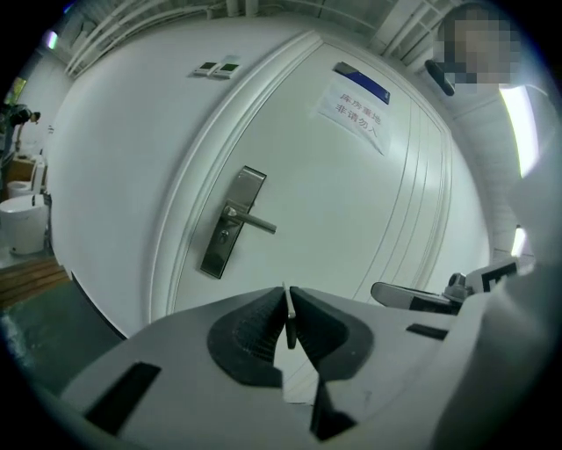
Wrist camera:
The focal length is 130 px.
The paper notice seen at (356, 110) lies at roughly 36.8cm from the camera.
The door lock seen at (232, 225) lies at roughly 34.7cm from the camera.
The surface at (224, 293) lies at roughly 36.3cm from the camera.
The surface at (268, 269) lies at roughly 37.2cm from the camera.
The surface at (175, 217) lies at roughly 32.3cm from the camera.
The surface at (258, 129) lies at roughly 35.0cm from the camera.
